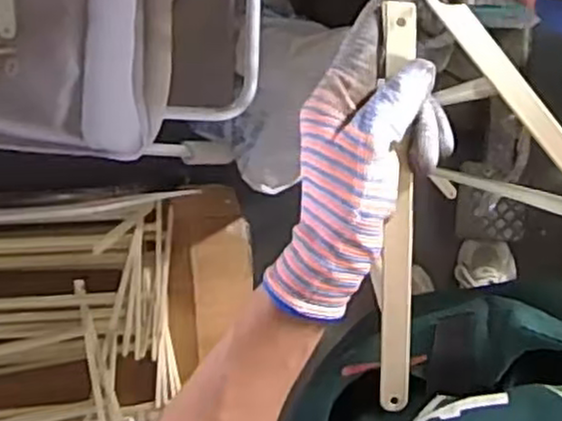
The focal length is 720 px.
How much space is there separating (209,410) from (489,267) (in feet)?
3.791

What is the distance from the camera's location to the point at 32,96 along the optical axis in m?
0.798

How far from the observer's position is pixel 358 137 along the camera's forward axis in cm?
36.7

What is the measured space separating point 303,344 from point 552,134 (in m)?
0.188

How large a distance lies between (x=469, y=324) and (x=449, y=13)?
0.295 m

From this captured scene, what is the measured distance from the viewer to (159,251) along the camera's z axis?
1343mm

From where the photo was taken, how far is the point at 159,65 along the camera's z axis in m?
0.615

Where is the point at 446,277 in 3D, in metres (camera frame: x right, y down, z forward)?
(0.357, 0.144, 1.497)

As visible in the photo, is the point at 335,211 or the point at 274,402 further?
the point at 274,402

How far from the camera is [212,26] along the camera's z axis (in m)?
1.400

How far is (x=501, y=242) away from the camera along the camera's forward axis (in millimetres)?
1433

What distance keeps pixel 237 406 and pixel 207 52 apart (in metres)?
1.085

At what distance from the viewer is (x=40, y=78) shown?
0.792 metres

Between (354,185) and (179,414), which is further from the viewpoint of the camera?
(179,414)

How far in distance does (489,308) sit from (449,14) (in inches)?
12.45

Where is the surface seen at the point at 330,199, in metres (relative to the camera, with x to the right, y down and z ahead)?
(0.028, -0.005, 0.379)

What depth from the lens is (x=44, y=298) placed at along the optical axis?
1608 mm

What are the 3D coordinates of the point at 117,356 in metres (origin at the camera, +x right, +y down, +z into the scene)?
(-0.245, 0.235, 1.237)

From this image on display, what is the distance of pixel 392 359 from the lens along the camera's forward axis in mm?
418

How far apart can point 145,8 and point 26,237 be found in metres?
1.052
